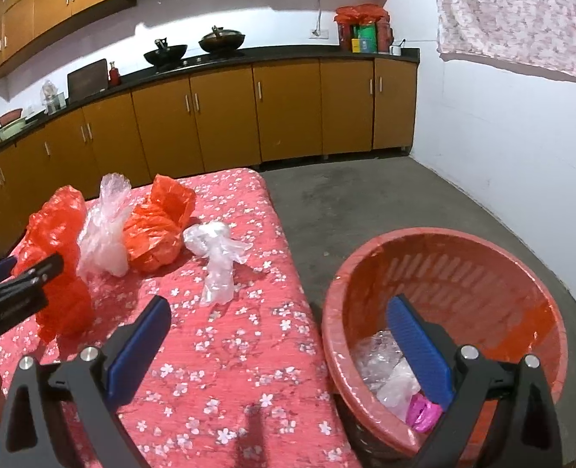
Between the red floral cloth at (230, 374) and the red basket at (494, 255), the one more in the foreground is the red floral cloth.
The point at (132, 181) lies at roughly 1512 millimeters from the camera.
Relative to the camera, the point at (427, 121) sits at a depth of 1522 millimeters.
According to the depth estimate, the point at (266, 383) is 163 millimeters from the camera.
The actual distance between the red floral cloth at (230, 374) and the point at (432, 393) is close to 147 millimeters.
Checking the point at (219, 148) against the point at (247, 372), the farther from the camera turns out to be the point at (219, 148).
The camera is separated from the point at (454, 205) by 1252 millimeters.
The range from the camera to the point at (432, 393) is 63 millimeters.
